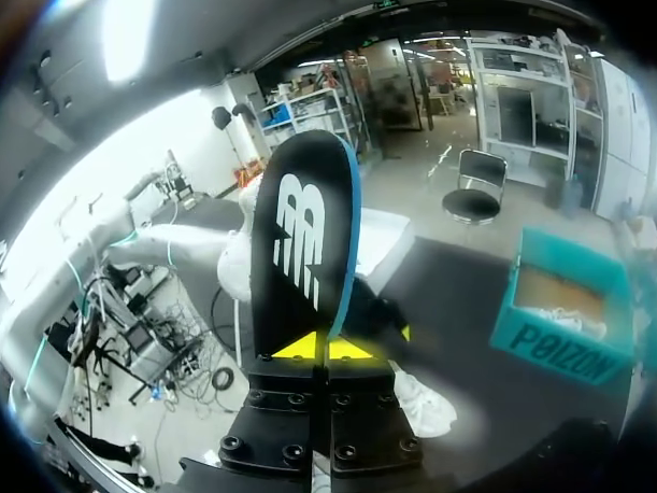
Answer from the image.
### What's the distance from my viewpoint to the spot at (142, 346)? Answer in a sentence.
It's 1.26 m away.

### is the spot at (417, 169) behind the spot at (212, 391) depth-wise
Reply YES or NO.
YES

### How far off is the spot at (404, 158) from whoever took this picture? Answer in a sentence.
It's about 3.40 m away.

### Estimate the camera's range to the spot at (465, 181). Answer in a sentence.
It's 2.34 m away.

